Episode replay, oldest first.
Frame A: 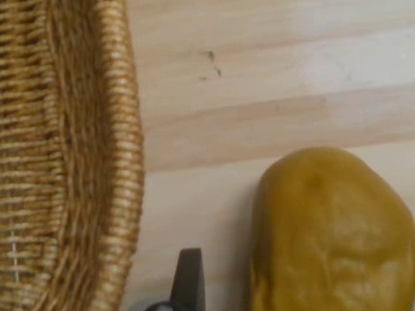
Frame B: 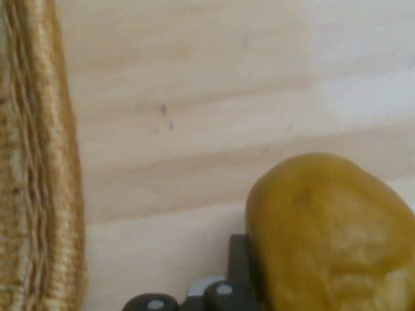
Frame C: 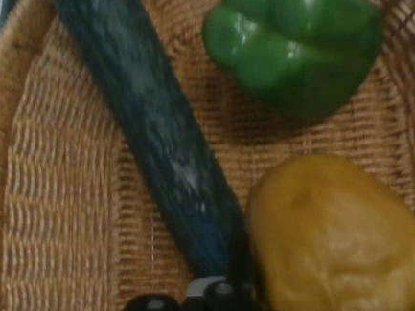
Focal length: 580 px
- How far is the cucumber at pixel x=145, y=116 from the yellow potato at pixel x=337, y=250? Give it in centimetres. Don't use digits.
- fourteen centimetres
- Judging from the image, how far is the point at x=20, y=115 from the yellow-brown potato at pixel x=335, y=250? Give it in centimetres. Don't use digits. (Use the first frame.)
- fourteen centimetres
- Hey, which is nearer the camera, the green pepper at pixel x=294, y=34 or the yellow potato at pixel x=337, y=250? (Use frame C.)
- the yellow potato
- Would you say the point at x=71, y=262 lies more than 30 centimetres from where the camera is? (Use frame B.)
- no
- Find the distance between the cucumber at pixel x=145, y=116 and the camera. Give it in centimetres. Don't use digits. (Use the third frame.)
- twenty-six centimetres
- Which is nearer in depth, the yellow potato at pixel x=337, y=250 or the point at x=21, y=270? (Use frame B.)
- the yellow potato at pixel x=337, y=250
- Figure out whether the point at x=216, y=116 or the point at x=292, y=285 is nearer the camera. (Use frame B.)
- the point at x=292, y=285
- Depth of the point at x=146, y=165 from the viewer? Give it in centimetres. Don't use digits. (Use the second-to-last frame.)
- twenty-seven centimetres
